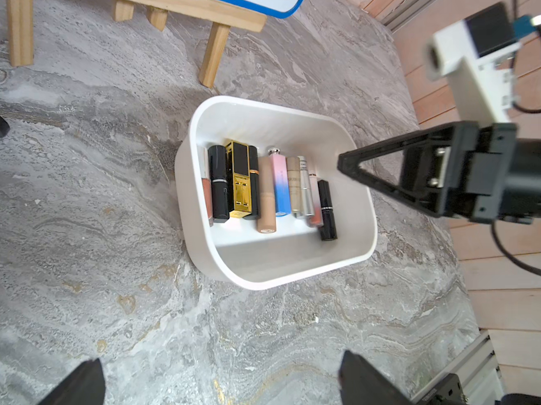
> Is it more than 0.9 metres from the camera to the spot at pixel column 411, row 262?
no
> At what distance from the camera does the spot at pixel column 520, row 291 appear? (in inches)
approx. 25.3 inches
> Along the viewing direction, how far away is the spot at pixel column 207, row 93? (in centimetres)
approx. 31.9 centimetres
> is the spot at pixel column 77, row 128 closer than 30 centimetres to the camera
yes
